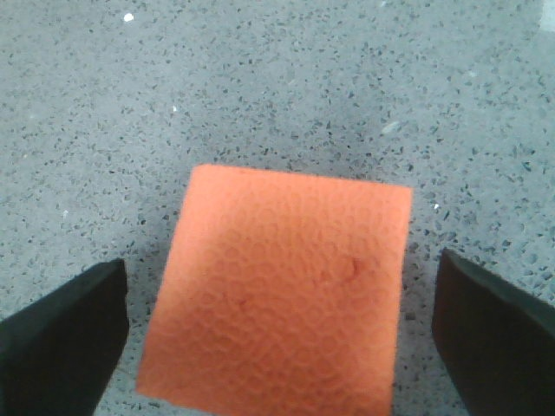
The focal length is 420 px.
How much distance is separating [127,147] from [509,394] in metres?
0.175

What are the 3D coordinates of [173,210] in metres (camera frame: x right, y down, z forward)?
(-0.045, 0.009, 0.184)

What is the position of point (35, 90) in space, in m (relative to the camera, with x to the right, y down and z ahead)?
(-0.125, -0.051, 0.222)

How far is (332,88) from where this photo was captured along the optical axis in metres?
0.187

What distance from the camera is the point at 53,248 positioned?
19.0 centimetres

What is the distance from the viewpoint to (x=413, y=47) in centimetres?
18.5

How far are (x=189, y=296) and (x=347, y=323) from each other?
39 mm

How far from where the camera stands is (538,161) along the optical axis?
159mm

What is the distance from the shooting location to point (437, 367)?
14.5 cm

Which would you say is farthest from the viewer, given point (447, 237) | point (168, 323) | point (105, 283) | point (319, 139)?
point (319, 139)

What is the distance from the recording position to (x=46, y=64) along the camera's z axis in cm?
22.6

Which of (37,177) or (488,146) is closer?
(488,146)

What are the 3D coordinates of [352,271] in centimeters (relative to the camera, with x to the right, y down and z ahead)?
(1.7, 1.9, 10.0)

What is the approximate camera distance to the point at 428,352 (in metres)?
0.147

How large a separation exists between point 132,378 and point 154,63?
0.143 metres

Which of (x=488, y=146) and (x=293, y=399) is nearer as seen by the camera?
(x=293, y=399)

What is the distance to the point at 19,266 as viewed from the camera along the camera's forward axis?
0.624 feet

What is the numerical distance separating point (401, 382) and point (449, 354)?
56 mm

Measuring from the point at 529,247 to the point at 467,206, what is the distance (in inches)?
0.95

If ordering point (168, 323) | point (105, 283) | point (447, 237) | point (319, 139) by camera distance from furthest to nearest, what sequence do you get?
point (319, 139)
point (447, 237)
point (168, 323)
point (105, 283)

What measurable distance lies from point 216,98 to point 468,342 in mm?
148

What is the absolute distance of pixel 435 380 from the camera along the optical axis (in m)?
0.144

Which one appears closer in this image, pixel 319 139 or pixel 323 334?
pixel 323 334
